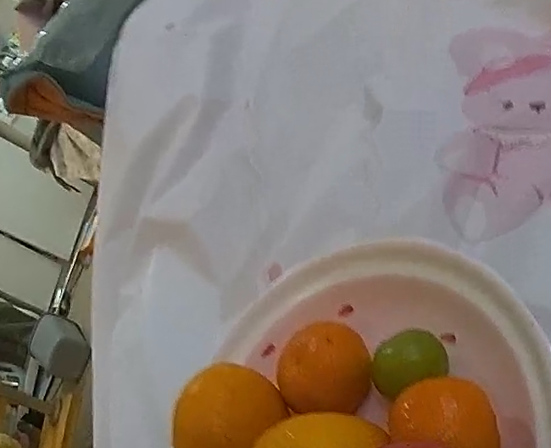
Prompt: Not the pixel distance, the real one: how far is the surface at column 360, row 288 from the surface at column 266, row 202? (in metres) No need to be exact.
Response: 0.12 metres

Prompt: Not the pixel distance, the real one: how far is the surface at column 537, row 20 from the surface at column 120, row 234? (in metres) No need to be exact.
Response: 0.35 metres

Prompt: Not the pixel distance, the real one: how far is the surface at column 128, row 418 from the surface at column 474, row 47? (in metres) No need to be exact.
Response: 0.31 metres

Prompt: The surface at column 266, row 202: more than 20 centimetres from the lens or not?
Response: yes

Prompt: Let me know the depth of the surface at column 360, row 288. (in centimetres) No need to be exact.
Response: 24 centimetres

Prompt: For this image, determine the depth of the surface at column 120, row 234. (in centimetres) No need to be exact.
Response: 43 centimetres

